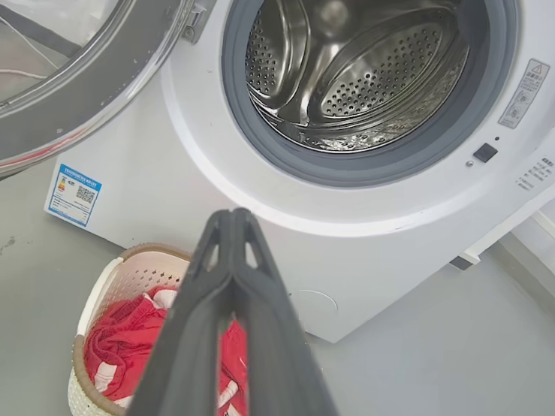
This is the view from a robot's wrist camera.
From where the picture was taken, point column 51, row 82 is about twenty-nine centimetres away.
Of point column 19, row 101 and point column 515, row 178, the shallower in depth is point column 19, row 101.
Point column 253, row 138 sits fifty-one centimetres from the camera.
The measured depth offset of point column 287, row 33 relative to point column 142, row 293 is twenty centimetres.
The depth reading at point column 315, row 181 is fifty-five centimetres.
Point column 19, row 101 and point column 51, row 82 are three centimetres apart.
